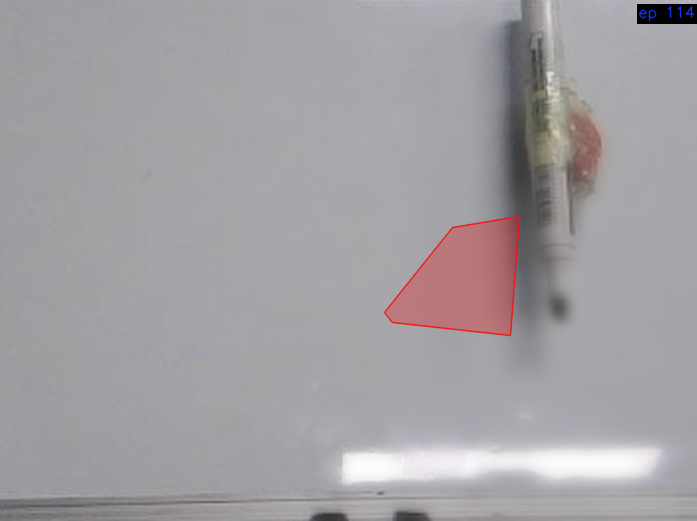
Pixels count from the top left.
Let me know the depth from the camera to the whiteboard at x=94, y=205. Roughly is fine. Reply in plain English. I'd say 14 inches.
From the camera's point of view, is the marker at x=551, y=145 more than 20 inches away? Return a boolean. False
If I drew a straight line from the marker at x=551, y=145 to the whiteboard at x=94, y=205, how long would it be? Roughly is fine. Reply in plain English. Roughly 7 inches.
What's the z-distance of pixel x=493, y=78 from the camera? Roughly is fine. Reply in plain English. It's about 15 inches away.
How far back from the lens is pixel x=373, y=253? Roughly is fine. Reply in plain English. I'd estimate 14 inches.
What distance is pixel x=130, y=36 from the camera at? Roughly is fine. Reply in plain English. Somewhere near 15 inches.
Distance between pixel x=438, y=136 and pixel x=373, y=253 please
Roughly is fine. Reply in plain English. Somewhere around 2 inches.
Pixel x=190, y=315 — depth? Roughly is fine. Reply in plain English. Looks like 14 inches.
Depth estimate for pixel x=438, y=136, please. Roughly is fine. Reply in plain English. Estimated at 15 inches.
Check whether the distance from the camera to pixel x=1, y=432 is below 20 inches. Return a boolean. True
